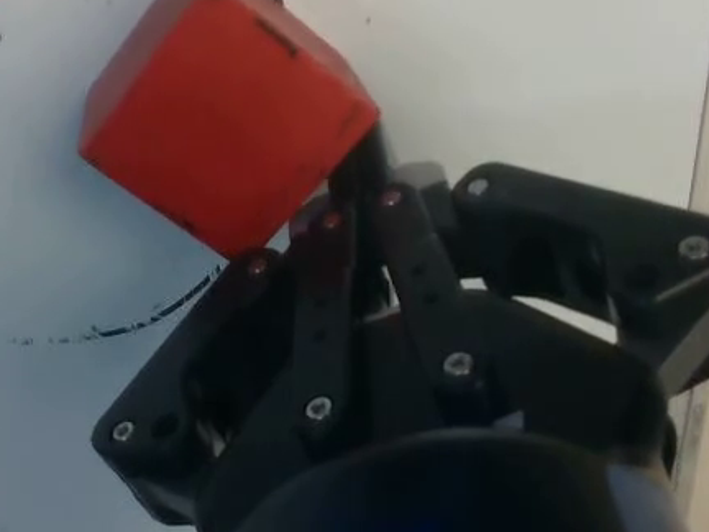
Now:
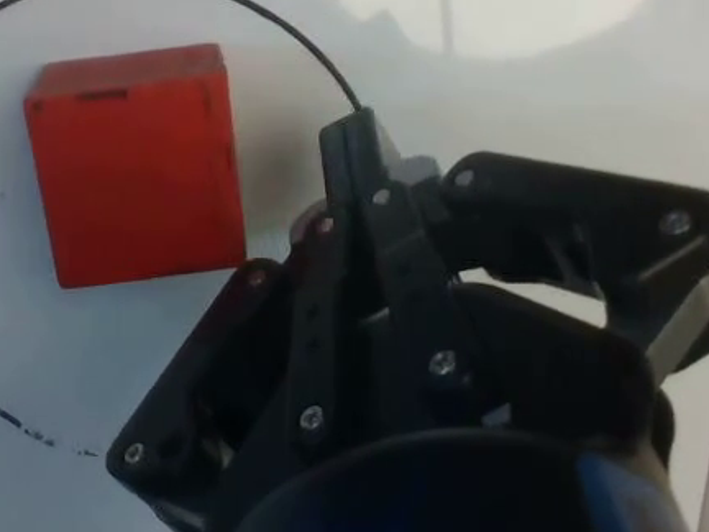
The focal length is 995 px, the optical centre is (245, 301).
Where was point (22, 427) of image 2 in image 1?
out of view
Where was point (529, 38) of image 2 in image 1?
out of view
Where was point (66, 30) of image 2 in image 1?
out of view
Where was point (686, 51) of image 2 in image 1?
out of view
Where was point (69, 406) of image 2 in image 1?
out of view
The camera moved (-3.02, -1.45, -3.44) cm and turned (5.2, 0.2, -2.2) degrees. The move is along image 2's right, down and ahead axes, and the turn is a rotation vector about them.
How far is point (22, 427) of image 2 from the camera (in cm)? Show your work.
In image 1: out of view, so can't triangulate
Estimated depth: about 32.9 cm
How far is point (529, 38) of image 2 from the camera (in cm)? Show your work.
In image 1: out of view, so can't triangulate
Estimated depth: about 28.9 cm
